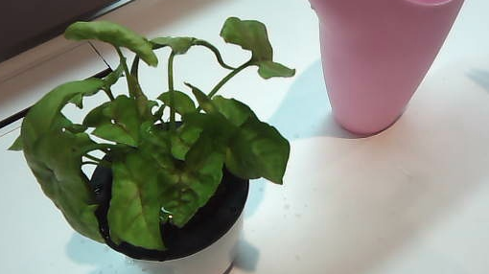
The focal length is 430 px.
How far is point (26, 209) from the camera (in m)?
0.512
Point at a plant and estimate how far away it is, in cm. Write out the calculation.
Position in the image: (166, 163)
Opposite edges: (18, 138), (277, 131)
Size in the image = √((277 - 18)² + (138 - 131)²) = 259 px
True size ≈ 15.0 cm
Distance = focal length · true size / size in the image = 430 · 15.0 / 259 = 24.9 cm
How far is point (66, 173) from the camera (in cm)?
20.7
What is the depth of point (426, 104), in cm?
54.0
